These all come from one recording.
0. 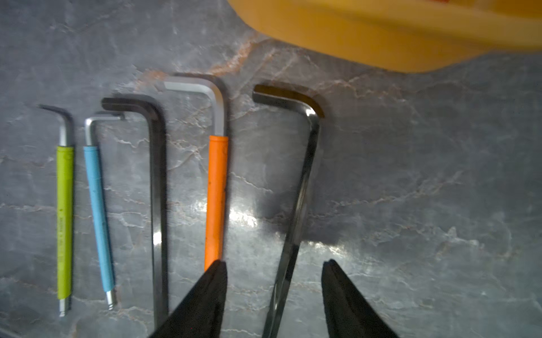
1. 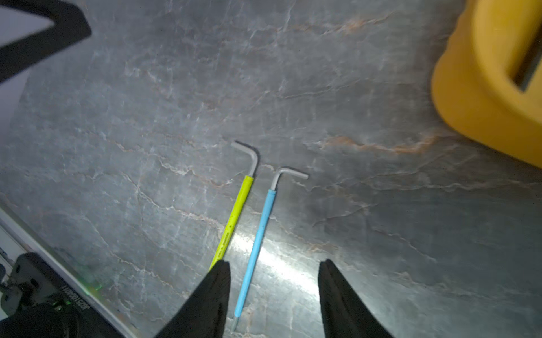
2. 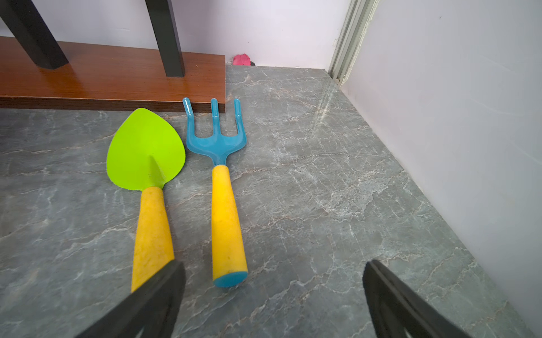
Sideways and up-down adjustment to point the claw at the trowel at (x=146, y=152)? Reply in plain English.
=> To point right at the trowel at (x=146, y=152), I need to shift 13.7 centimeters left and 0.8 centimeters up.
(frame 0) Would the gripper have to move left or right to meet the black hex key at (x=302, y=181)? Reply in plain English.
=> To center on the black hex key at (x=302, y=181), the arm must translate right.
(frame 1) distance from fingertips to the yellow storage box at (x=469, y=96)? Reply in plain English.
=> The straight-line distance between the gripper tips and the yellow storage box at (x=469, y=96) is 13.5 centimeters.
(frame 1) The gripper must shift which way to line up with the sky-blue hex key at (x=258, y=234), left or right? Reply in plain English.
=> To bring the tool in line with the sky-blue hex key at (x=258, y=234), nudge it left.
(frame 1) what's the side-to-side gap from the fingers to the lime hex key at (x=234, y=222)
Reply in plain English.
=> Centering the tool tip on the lime hex key at (x=234, y=222) calls for a sideways translation of 3.4 centimeters left.
